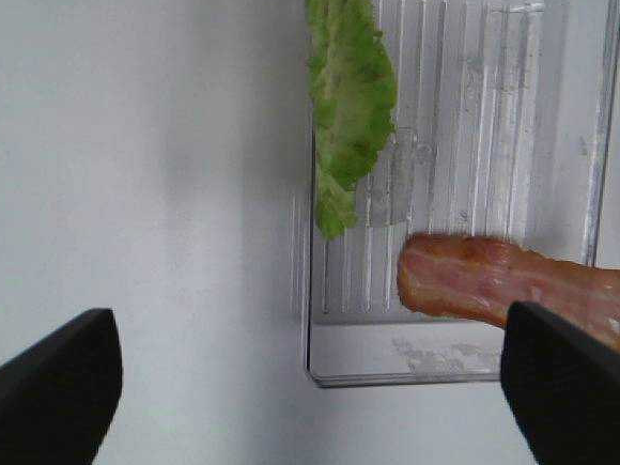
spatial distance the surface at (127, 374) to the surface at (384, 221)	15 cm
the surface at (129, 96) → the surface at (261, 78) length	6 cm
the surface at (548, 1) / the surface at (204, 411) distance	28 cm
